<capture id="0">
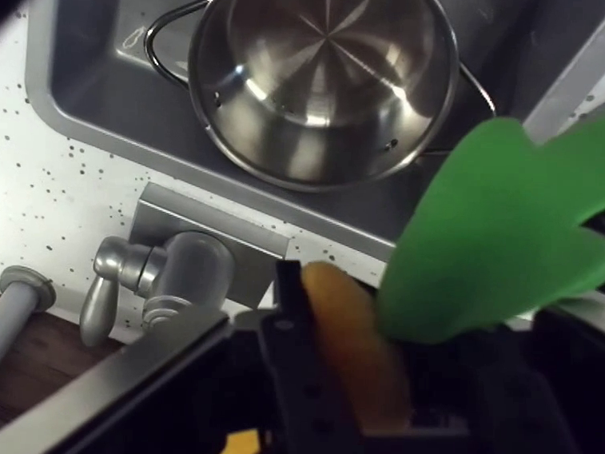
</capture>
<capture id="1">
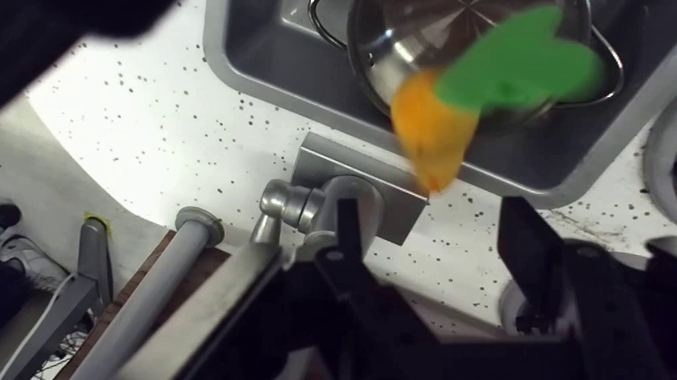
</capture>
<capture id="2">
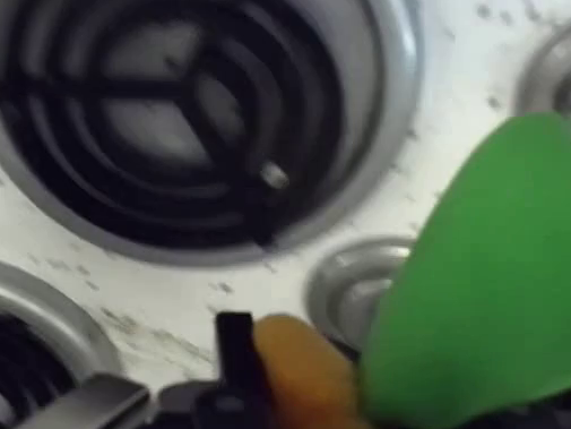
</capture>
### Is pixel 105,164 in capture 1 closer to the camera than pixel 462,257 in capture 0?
No.

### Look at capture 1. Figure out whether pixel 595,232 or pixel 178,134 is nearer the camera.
pixel 595,232

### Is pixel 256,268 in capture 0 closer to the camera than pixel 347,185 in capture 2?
No.

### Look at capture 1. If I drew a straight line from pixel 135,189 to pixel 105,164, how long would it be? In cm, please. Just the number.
3.5

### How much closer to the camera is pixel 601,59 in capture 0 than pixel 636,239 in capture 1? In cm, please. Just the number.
7.2

